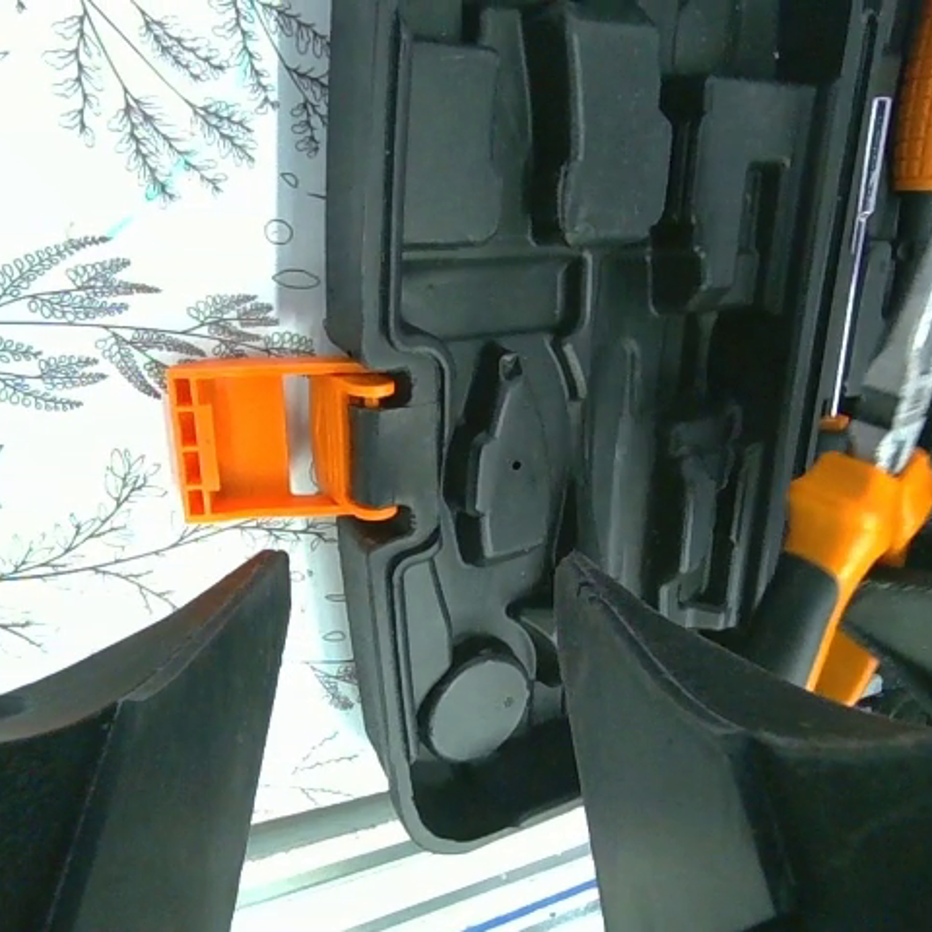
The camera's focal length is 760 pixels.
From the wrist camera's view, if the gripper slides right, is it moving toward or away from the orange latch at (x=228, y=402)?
away from

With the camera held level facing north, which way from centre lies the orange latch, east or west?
west

